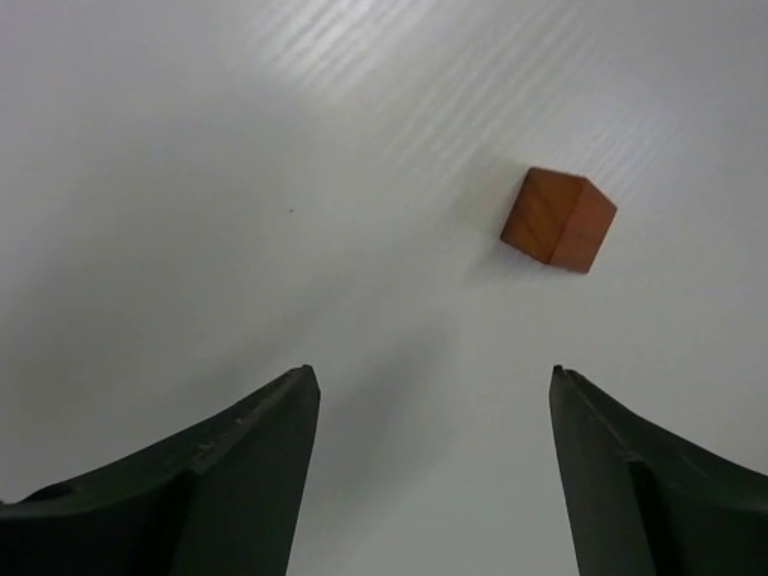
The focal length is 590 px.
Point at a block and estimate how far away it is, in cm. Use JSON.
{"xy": [560, 219], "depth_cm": 19.3}
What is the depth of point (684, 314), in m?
0.254
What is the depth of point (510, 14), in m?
0.194
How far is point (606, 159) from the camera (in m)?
0.221
